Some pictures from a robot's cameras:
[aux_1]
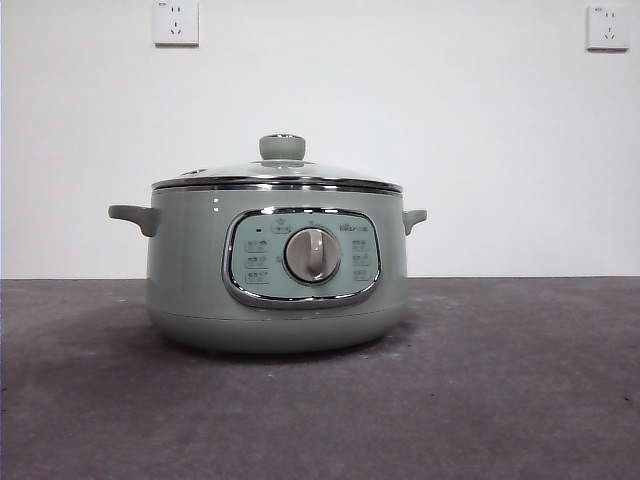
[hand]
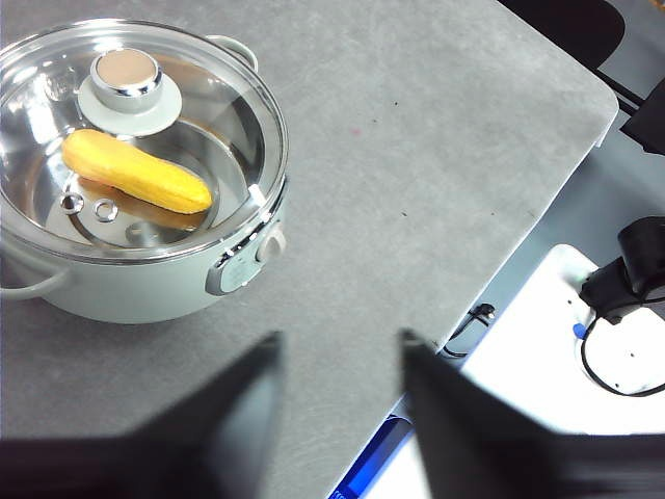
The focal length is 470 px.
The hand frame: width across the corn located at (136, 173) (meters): 0.043
